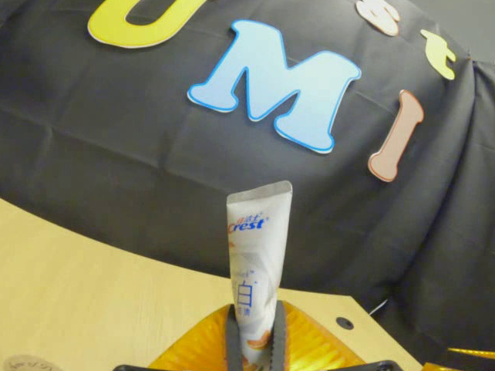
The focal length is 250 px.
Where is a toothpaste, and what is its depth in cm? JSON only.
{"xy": [256, 256], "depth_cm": 10.6}
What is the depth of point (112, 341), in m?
0.261
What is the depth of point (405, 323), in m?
0.761
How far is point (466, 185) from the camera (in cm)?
72.9
